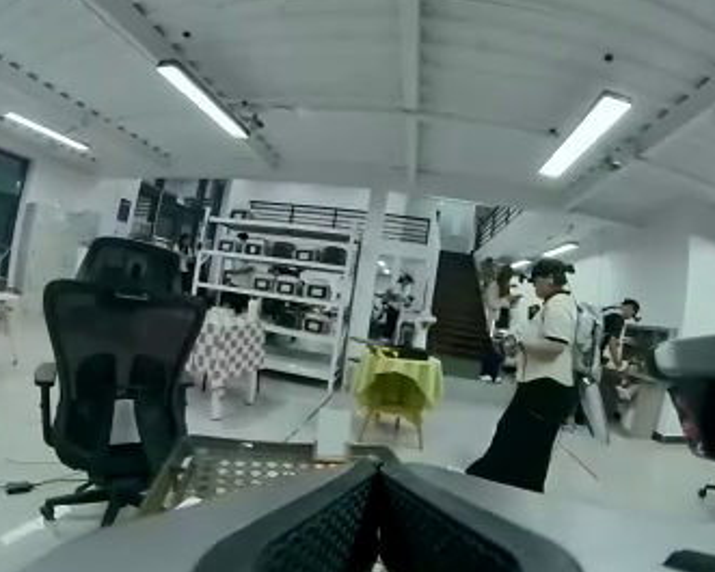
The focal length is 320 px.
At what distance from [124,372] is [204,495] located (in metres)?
0.63

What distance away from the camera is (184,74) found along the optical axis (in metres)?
2.08

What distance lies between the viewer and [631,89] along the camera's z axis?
1727 millimetres

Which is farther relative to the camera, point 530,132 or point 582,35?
point 530,132

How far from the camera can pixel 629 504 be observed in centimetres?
155.6

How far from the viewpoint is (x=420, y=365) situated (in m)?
2.29

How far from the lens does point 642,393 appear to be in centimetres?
282.7

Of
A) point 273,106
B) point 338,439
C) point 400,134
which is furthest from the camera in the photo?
point 400,134

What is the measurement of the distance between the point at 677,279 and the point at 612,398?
169.6 cm

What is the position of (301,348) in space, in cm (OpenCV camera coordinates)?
(-83.1, 91.7, 472.3)

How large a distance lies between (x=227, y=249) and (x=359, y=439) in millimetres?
2967

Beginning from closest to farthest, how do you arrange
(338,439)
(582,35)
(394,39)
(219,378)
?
(338,439) → (582,35) → (394,39) → (219,378)

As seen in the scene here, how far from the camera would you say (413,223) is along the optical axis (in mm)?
4817

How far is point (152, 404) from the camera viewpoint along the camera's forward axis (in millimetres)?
1063

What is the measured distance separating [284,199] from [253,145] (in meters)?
1.39

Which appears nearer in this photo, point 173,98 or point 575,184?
point 173,98

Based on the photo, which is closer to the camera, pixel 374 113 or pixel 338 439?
pixel 338 439

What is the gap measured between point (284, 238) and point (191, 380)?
10.144ft

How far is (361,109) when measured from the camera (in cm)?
283.6

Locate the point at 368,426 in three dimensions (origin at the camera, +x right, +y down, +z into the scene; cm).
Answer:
(8.4, 122.4, 269.5)

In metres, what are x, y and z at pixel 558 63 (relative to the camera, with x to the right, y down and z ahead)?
(1.352, -1.565, 1.789)

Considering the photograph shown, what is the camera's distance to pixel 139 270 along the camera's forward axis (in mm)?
923

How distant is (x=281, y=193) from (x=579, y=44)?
4555mm
